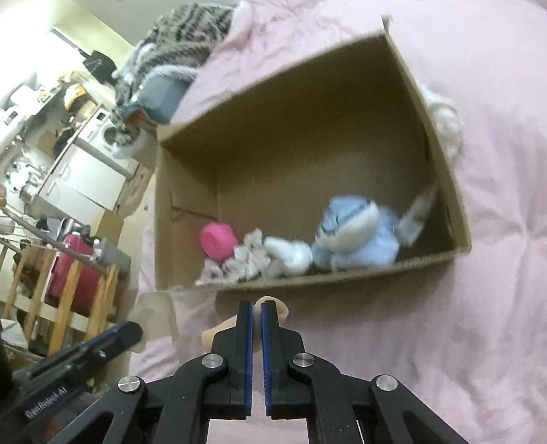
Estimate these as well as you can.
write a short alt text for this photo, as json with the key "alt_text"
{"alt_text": "a black gripper in front of a cardboard box holding a few small items on pale pink bedding"}
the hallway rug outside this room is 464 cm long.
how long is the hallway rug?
the hallway rug is 464 cm long.
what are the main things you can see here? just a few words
cardboard box with small soft items, pink bedding, wooden chair, black gripper
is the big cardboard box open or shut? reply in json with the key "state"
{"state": "open"}
From where the camera stands, is the point at (x=354, y=236) or the box at (x=302, y=123) closer?
the point at (x=354, y=236)
